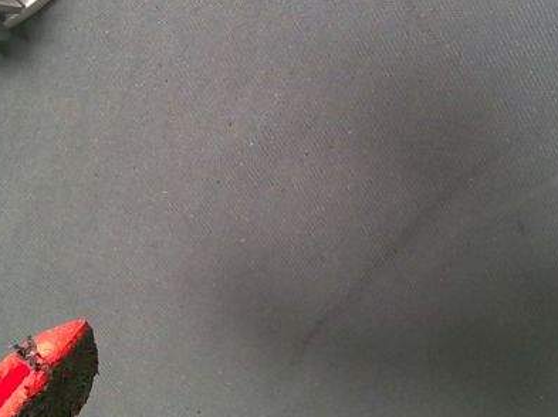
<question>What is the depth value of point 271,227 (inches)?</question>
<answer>7.2</answer>
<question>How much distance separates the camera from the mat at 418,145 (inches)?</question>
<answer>6.7</answer>
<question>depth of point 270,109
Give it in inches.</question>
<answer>6.7</answer>
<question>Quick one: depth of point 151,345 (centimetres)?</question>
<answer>20.2</answer>
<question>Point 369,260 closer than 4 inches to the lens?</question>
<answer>no</answer>
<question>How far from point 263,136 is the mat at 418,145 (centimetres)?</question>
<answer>4.9</answer>
